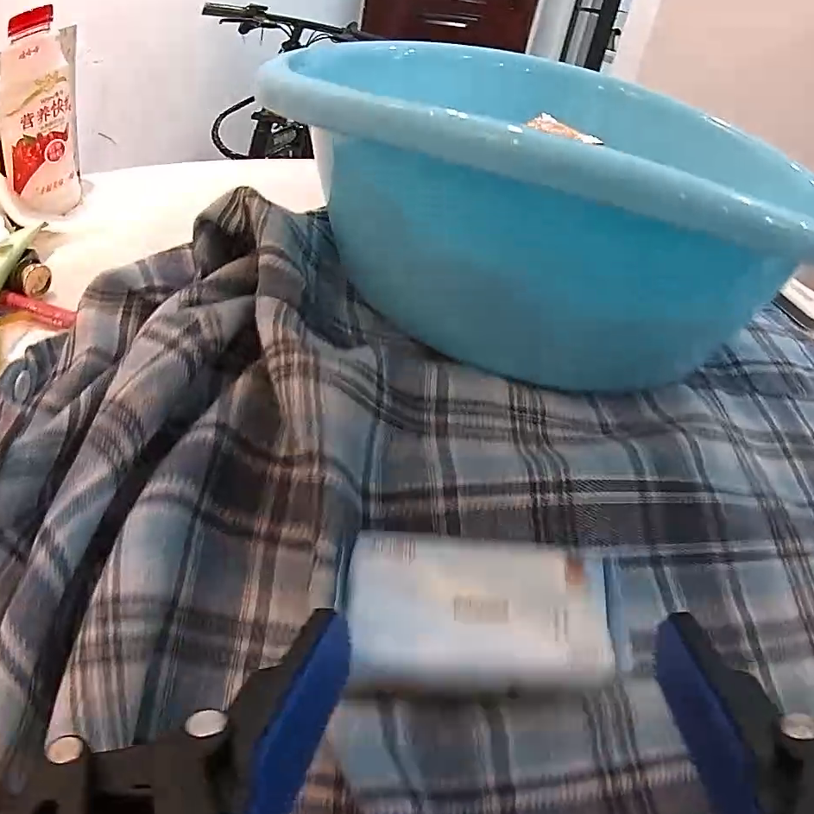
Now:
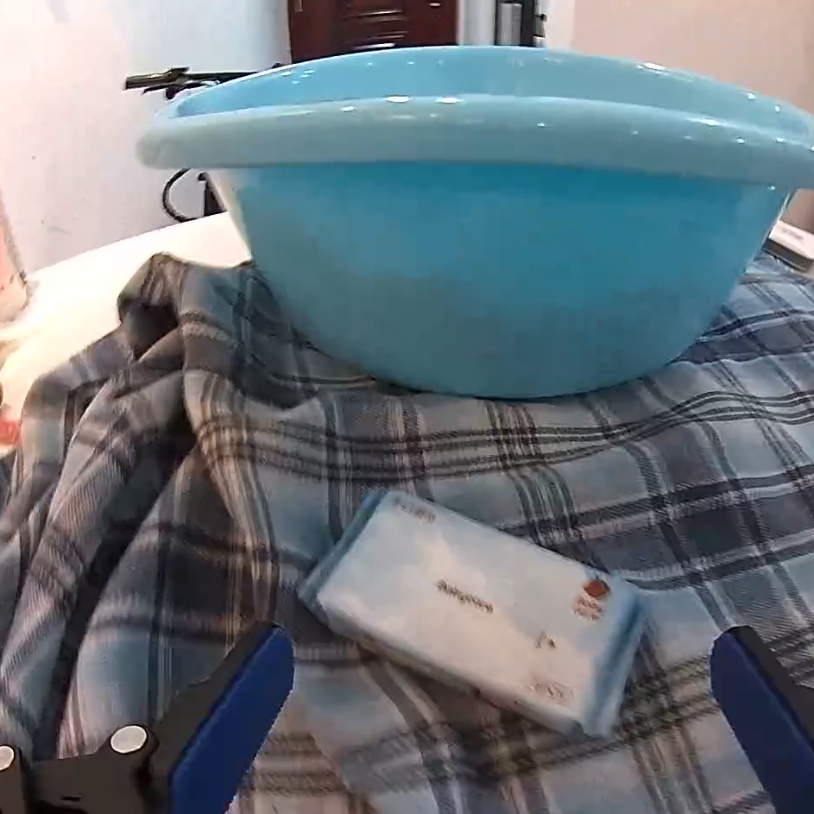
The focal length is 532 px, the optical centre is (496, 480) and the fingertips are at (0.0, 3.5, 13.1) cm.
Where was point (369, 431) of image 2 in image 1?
[408, 386]
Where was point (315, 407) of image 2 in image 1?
[369, 353]
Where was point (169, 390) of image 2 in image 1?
[239, 309]
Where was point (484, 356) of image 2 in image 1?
[514, 344]
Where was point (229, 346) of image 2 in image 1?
[299, 283]
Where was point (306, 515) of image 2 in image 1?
[349, 442]
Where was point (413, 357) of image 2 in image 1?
[452, 331]
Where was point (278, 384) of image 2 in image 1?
[335, 326]
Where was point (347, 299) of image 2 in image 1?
[405, 269]
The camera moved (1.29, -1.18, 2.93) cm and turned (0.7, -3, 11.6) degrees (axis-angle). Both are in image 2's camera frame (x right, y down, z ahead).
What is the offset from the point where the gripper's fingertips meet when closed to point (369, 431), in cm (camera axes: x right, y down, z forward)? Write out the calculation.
Same point in image 1: (408, 386)
Lens distortion: small
With the camera's turn undone = (408, 386) rotated by (-0.7, 3, -11.6) degrees = (420, 410)
Shift in x = 420 - 369 = 51 px
Pixels from centre = 420 - 496 = -76 px
Depth = (focal length · move right - pixels from centre · move ahead) / shift = (532 · 1.29 - (-76) · 2.93) / 51 = (686.28 - (-222.68)) / 51 = 908.96 / 51 = 17.8 cm
Right of the camera = (x - centre x) · depth / focal length = (369 - 496) · 17.8 / 532 = -4.2 cm
Down from the camera = (y - centre y) · depth / focal length = (431 - 480) · 17.8 / 532 = -1.6 cm
Offset = (right, down, depth) - fingertips = (-4.2, -1.6, 17.8) - (0.0, 3.5, 13.1) = (-4.2, -5.1, 4.7) cm
If I closed now, would that point be between the fingertips? no
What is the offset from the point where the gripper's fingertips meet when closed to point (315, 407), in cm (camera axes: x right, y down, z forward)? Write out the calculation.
Same point in image 1: (369, 353)
Lens distortion: small
With the camera's turn undone = (369, 353) rotated by (-0.7, 3, -11.6) degrees = (376, 386)
Shift in x = 376 - 315 = 61 px
Pixels from centre = 376 - 496 = -120 px
Depth = (focal length · move right - pixels from centre · move ahead) / shift = (532 · 1.29 - (-120) · 2.93) / 61 = (686.28 - (-351.6)) / 61 = 1037.88 / 61 = 17.0 cm
Right of the camera ≈ -6.1 cm
Down from the camera ≈ -2.4 cm
Offset = (right, down, depth) - fingertips = (-6.1, -2.4, 17.0) - (0.0, 3.5, 13.1) = (-6.1, -5.9, 3.9) cm
If I closed now, would that point be between the fingertips? no
